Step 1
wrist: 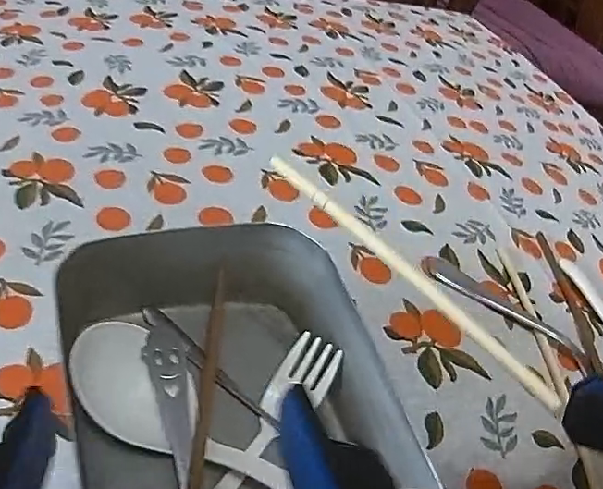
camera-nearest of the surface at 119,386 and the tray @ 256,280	the surface at 119,386
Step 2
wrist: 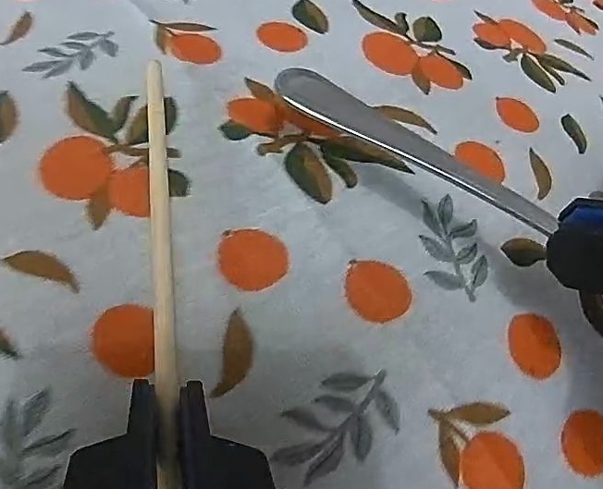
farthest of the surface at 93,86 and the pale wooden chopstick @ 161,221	the surface at 93,86
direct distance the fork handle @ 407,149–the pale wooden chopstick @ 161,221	0.082 m
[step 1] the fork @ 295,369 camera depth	0.255 m
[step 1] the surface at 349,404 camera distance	0.246 m
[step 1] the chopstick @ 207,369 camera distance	0.256 m
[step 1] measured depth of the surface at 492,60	0.675 m
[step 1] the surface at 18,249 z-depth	0.287 m
